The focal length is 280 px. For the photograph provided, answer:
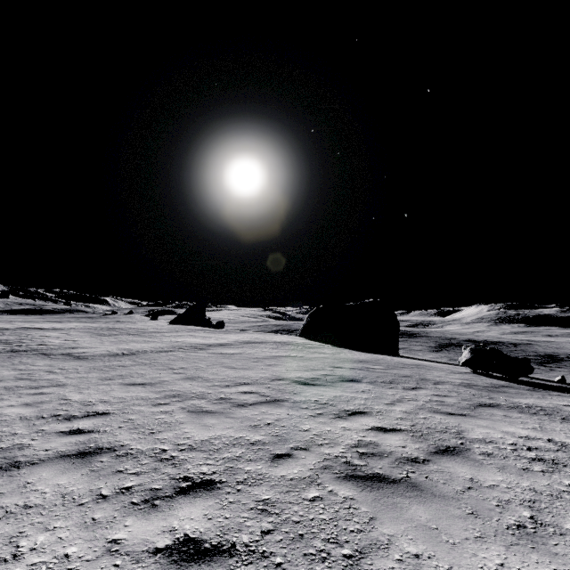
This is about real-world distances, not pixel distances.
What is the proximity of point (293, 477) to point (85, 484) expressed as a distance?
2647 millimetres

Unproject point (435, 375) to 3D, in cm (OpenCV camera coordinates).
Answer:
(650, 391, 1234)

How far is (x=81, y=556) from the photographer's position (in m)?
2.52

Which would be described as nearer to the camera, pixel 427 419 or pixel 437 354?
pixel 427 419

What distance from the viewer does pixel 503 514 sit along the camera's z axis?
3.19 m

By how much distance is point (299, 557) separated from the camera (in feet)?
8.32

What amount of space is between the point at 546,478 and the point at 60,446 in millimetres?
7389

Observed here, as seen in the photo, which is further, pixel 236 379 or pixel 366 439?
pixel 236 379

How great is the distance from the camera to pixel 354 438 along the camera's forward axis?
5.14 m

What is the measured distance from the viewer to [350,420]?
20.0 ft

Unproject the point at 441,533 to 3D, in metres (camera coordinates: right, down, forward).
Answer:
(1.57, 2.50, 2.87)

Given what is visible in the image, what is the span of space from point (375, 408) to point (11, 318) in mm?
75647

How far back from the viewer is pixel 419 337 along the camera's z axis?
77.8 metres

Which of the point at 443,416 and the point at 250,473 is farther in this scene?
the point at 443,416

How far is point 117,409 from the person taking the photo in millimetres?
6730

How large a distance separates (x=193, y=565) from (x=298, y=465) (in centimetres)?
199

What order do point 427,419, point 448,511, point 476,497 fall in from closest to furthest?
1. point 448,511
2. point 476,497
3. point 427,419

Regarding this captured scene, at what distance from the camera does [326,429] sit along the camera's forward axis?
5562mm

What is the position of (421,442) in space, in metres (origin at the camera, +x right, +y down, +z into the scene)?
(2.43, 2.79, 5.06)

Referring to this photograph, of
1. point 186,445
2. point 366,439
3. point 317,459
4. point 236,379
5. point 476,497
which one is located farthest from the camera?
point 236,379

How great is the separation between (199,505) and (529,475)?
4.51m

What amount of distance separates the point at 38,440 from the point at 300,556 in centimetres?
504

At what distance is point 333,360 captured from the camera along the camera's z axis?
1529 centimetres
